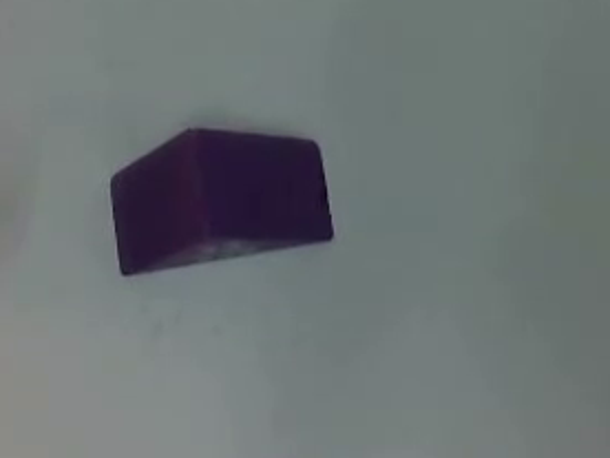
Quick one: depth of point x=558, y=5? [cm] Answer in JSON.
=> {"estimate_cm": 37.5}
Point x=558, y=102 — depth? [cm] Answer in JSON.
=> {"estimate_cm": 36.8}
Check: point x=169, y=18 nearer than 20 centimeters to camera? Answer in JSON.
=> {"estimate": false}
what is distance between point x=116, y=136 and point x=169, y=18
[cm] Answer in JSON.
=> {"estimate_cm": 3.7}
Tell me if point x=116, y=136 is nearer to the camera than 80 centimeters. Answer in JSON.
=> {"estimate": true}
What is the depth value of point x=522, y=242? [cm] Answer in JSON.
=> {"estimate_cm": 36.0}
